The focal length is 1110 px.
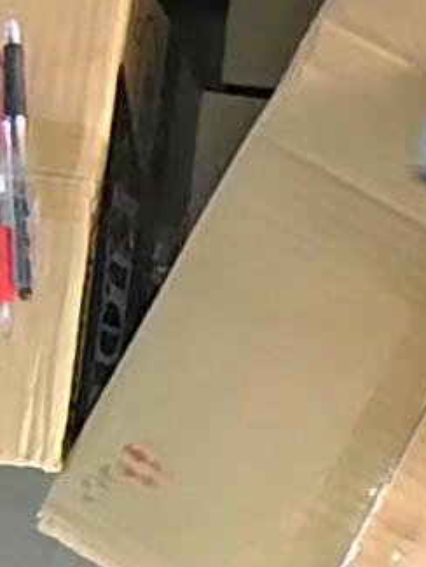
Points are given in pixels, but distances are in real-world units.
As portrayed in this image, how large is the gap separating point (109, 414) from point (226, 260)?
0.292 ft

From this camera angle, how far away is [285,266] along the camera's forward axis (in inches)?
20.10

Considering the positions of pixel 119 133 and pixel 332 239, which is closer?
pixel 332 239

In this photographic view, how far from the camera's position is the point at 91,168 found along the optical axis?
0.534 m

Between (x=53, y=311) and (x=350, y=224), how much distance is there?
0.472 ft

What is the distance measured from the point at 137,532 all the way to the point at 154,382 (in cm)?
6.7

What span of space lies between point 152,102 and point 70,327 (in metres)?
0.170

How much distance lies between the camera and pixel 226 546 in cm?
49.3

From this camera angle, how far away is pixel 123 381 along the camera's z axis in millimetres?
519

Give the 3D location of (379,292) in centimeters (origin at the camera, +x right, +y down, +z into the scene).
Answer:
(7.7, 0.4, 50.9)

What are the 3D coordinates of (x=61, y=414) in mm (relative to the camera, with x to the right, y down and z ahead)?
(-69, 60, 520)

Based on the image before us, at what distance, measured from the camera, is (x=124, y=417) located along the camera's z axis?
51.6cm

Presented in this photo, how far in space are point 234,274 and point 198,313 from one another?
24 mm

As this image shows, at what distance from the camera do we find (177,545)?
0.498m

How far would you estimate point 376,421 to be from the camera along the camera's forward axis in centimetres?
49.2

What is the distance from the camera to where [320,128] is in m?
0.520

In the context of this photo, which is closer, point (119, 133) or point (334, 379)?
point (334, 379)

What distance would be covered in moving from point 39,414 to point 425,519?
0.182m

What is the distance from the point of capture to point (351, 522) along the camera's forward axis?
48.7cm

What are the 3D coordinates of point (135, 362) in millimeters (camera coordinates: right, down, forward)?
(-36, 36, 519)
